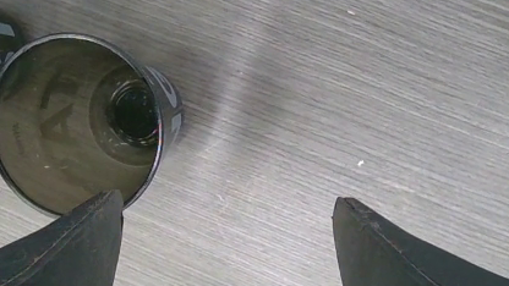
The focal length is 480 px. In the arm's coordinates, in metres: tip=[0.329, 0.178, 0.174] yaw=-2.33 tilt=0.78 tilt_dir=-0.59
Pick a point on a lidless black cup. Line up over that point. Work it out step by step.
Lidless black cup: pixel (83, 120)
Spot straight below the gripper: (270, 151)
Error right in the image ≈ -0.118 m
Error up in the image ≈ 0.019 m
Image right, in the arm's axes = (cos(yaw), sin(yaw)) = (cos(-2.33), sin(-2.33)) = (-0.688, -0.725)
Image up, in the arm's axes = (-sin(yaw), cos(yaw)) = (0.725, -0.688)
Move = error right · image right + error up · image up = -0.118 · (-0.688, -0.725) + 0.019 · (0.725, -0.688) = (0.095, 0.072) m
New position = tip + move = (0.329, 0.178) + (0.095, 0.072) = (0.424, 0.250) m
Distance to move = √(0.095² + 0.072²) = 0.119 m
Lined up before moving (within 0.02 m)? 0.119 ≥ 0.02, so no
